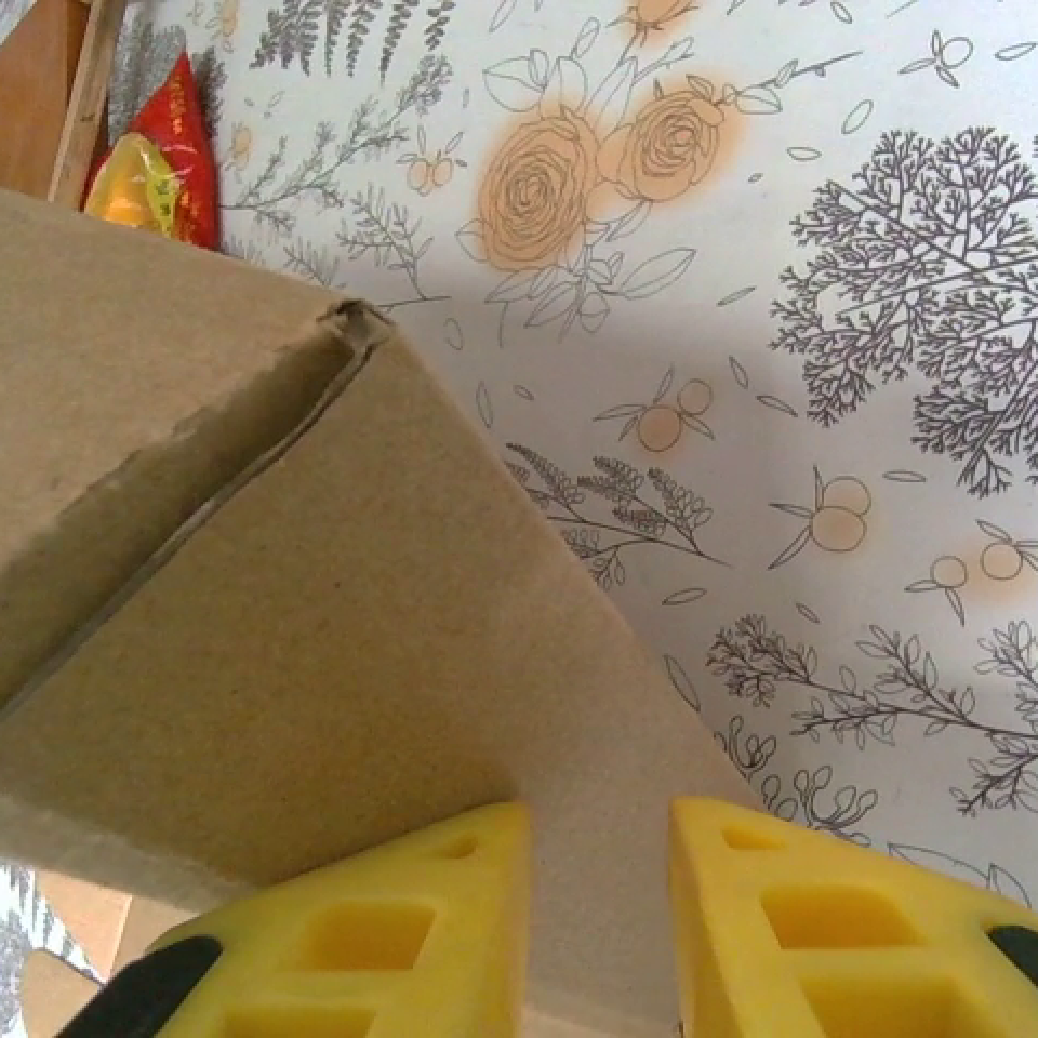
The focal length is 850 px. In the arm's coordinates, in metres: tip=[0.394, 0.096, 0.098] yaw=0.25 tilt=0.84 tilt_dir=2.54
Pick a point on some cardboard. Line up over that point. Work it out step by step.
Cardboard: pixel (238, 621)
Where the gripper would land: (855, 755)
Gap right in the image ≈ -0.004 m
Gap up in the image ≈ 0.024 m
Image right, in the arm's axes = (cos(yaw), sin(yaw)) = (cos(0.25), sin(0.25)) = (0.969, 0.247)
Image up, in the arm's axes = (-sin(yaw), cos(yaw)) = (-0.247, 0.969)
Move = gap right × image right + gap up × image up = -0.004 × (0.969, 0.247) + 0.024 × (-0.247, 0.969) = (-0.010, 0.022) m
Goal = tip + move = (0.394, 0.096) + (-0.010, 0.022) = (0.384, 0.118) m
Distance to move = √((-0.010)² + 0.022²) = 0.024 m
Lined up before the move (within 0.02 m)? 0.024 ≥ 0.02, so no
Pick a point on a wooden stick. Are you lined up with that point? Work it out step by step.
Wooden stick: pixel (94, 44)
Where the gripper would land: (855, 755)
Gap right in the image ≈ -0.288 m
Gap up in the image ≈ 0.270 m
Image right, in the arm's axes = (cos(yaw), sin(yaw)) = (cos(0.25), sin(0.25)) = (0.969, 0.247)
Image up, in the arm's axes = (-sin(yaw), cos(yaw)) = (-0.247, 0.969)
Move = gap right × image right + gap up × image up = -0.288 × (0.969, 0.247) + 0.270 × (-0.247, 0.969) = (-0.346, 0.190) m
Goal = tip + move = (0.394, 0.096) + (-0.346, 0.190) = (0.048, 0.286) m
Distance to move = √((-0.346)² + 0.190²) = 0.395 m
Lined up (within 0.02 m)? 0.395 ≥ 0.02, so no
